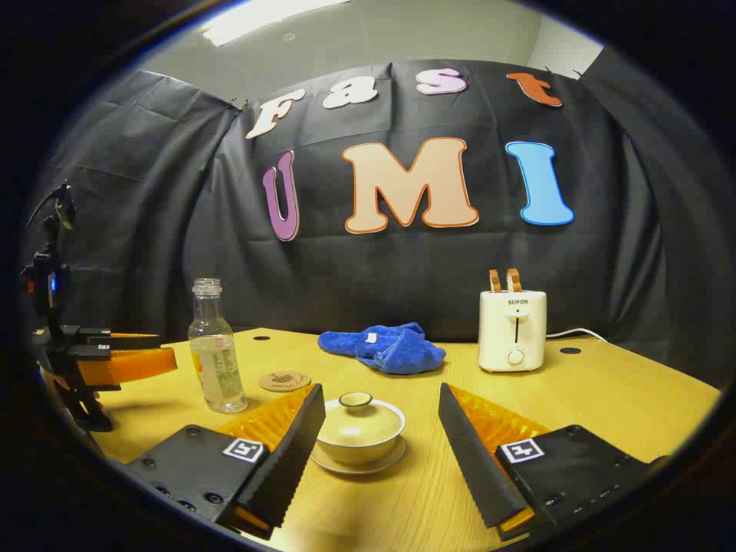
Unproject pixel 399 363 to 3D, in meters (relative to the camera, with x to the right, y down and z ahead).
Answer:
(0.058, 0.189, 0.437)

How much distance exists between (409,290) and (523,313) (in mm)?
361

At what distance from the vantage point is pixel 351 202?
70.6 cm

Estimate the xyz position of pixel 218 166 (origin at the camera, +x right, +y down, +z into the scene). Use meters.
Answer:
(-0.544, -0.443, 0.685)

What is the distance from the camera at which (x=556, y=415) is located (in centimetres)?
19.5

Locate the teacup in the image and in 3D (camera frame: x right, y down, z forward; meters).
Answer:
(359, 429), at (-0.009, 0.133, 0.154)

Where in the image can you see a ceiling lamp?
(264, 14)

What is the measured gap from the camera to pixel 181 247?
662 millimetres

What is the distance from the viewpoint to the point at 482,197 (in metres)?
0.605

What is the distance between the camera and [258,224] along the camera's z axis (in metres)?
0.738

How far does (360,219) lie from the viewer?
0.700 meters

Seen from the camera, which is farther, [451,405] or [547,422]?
[547,422]

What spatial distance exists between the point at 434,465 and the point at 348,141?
35.77 inches

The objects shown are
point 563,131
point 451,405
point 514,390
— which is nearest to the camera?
point 451,405

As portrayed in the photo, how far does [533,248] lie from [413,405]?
0.549m

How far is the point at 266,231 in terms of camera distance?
0.750 m

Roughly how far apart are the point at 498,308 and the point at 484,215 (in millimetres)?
338

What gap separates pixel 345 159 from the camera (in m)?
0.706

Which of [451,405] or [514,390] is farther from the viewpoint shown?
[514,390]
